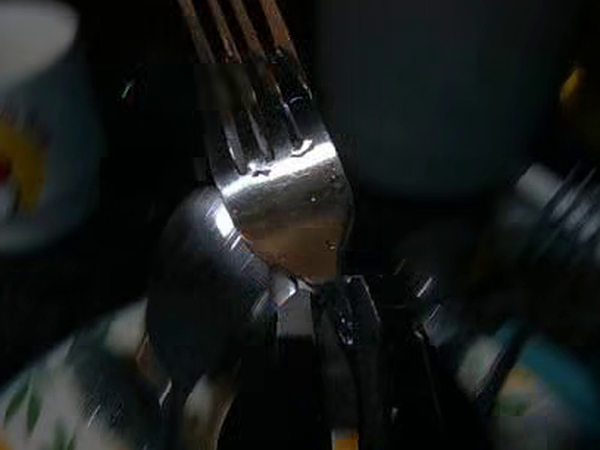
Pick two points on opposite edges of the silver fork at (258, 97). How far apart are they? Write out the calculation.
Real size ≈ 2.3 cm
Edge pixels: (206, 118), (306, 79)
Apparent size = √((306 - 206)² + (118 - 79)²) = 107 px
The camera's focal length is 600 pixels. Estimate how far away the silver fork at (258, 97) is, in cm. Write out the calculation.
Depth = focal length × real size / apparent size = 600 × 2.3 / 107 = 12.9 cm
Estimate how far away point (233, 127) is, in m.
0.13
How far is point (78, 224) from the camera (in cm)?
26.2
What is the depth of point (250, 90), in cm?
12.9
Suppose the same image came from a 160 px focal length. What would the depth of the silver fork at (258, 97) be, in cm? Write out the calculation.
Depth = focal length × real size / apparent size = 160 × 2.3 / 107 = 3.4 cm
